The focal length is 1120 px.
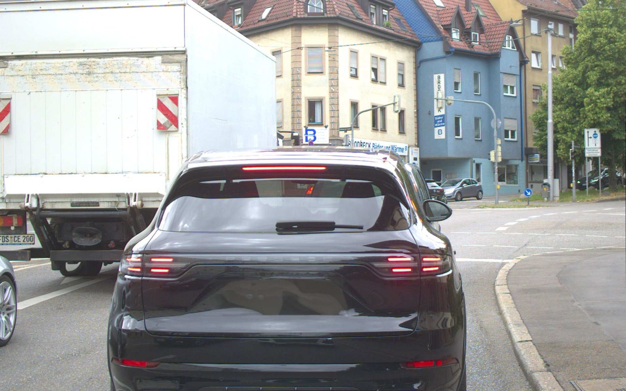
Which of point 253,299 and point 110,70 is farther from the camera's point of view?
point 110,70

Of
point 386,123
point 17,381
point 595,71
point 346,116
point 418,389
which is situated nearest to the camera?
point 418,389

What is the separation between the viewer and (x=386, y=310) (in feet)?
18.3

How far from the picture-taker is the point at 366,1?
73.3 meters

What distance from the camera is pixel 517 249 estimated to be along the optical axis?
69.1ft

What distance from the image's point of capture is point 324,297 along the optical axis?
5.52 meters

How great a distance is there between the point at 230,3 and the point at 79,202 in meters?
63.9

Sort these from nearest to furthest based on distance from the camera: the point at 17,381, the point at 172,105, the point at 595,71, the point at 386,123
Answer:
the point at 17,381 → the point at 172,105 → the point at 595,71 → the point at 386,123

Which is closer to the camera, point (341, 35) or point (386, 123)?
point (341, 35)

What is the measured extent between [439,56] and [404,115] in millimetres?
5690

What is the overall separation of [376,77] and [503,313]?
61.8 m

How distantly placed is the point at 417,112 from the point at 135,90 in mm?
65342

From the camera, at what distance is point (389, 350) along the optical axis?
18.2 ft

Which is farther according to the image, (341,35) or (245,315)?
(341,35)

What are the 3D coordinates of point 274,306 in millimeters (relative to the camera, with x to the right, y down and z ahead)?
(-183, 564, 5527)

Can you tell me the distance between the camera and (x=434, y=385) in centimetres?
555

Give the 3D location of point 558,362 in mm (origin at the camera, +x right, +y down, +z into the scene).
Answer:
(1828, 1253, 8254)

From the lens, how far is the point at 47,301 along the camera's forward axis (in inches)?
501

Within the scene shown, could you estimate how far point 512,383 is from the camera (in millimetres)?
7968

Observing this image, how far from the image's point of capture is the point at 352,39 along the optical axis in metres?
69.9

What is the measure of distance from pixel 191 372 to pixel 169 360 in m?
0.19

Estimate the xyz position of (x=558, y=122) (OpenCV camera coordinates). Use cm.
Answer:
(1404, -392, 6334)

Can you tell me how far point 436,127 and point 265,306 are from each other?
7369 centimetres
